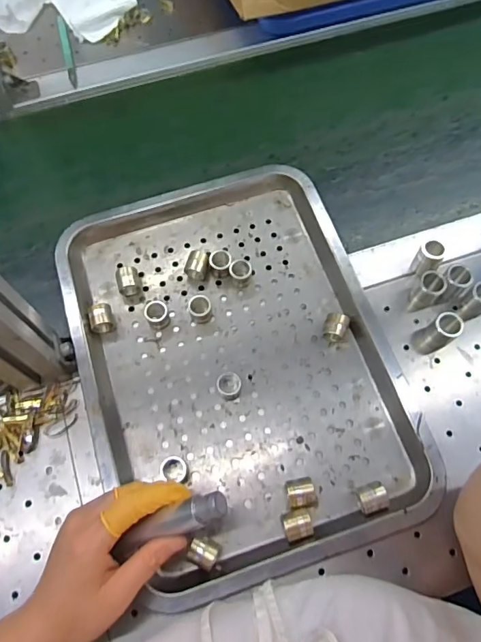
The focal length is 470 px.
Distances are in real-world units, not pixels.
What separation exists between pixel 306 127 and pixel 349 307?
231 millimetres

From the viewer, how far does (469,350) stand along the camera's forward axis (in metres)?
0.416

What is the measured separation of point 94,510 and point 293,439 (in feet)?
0.534

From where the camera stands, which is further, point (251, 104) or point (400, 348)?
point (251, 104)

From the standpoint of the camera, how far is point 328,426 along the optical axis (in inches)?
15.34

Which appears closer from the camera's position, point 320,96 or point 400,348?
point 400,348

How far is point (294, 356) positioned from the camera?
41.1 centimetres

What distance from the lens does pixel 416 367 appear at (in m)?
0.407

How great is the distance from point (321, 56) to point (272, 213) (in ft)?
0.811

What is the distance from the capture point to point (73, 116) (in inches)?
21.15

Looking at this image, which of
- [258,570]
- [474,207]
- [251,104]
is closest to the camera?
[258,570]

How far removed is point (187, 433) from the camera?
1.274ft

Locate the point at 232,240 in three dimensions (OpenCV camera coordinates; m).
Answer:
(-0.008, -0.078, 0.454)

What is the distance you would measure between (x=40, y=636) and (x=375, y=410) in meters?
0.282

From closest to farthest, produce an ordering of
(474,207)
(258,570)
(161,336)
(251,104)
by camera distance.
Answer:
(258,570)
(161,336)
(474,207)
(251,104)

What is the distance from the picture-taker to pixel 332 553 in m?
0.341

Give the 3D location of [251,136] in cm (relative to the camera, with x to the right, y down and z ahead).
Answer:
(1.2, -20.5, 52.1)

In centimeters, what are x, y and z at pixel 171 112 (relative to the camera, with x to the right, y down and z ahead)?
(-7.9, -23.7, 53.3)

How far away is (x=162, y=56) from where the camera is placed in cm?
57.2

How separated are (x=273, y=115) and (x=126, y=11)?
233mm

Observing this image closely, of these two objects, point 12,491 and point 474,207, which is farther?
point 474,207

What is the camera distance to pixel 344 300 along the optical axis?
423 millimetres

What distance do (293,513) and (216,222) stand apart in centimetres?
27.3
